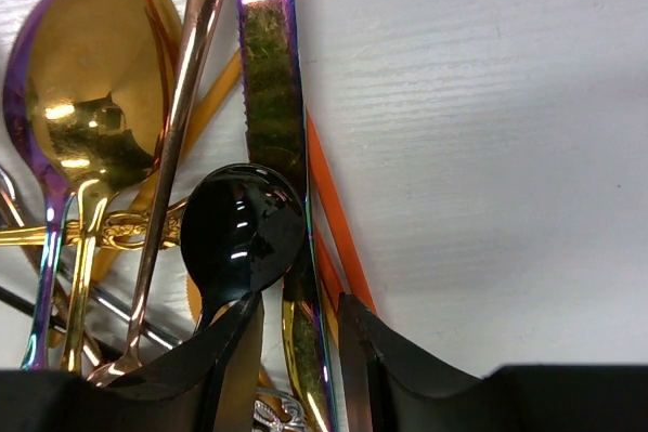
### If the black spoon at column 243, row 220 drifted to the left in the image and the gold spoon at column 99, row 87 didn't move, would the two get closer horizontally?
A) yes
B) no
A

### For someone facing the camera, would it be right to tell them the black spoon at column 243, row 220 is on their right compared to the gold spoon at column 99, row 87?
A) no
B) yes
A

